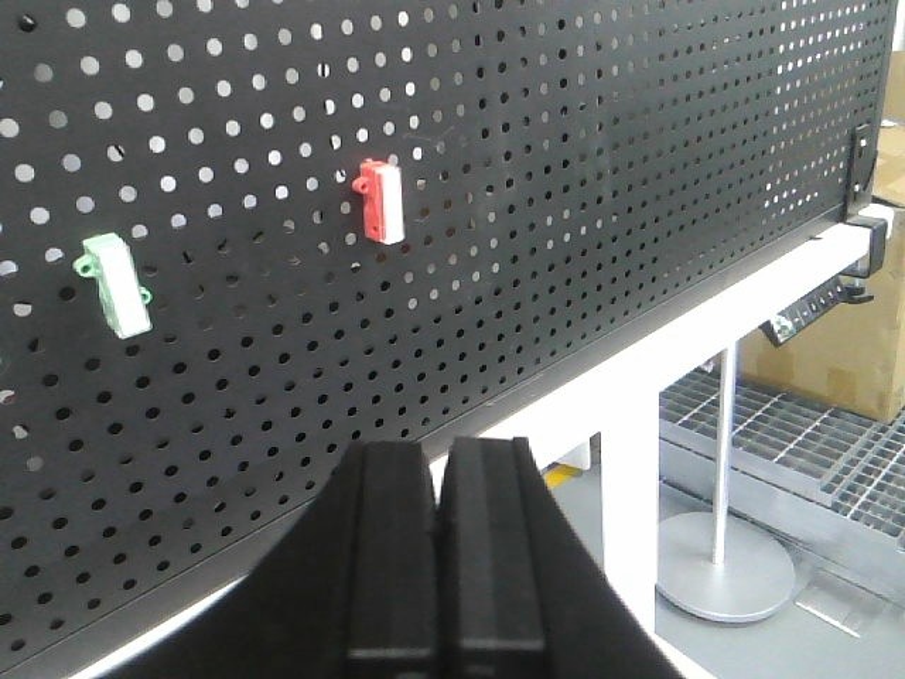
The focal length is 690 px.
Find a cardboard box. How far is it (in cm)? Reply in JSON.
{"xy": [849, 374], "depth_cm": 140.0}
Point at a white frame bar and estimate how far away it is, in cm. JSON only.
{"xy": [707, 318], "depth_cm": 56.3}
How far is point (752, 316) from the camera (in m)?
0.582
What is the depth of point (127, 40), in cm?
25.8
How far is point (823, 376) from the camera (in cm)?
144.1
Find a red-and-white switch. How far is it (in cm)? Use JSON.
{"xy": [383, 198], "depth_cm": 32.8}
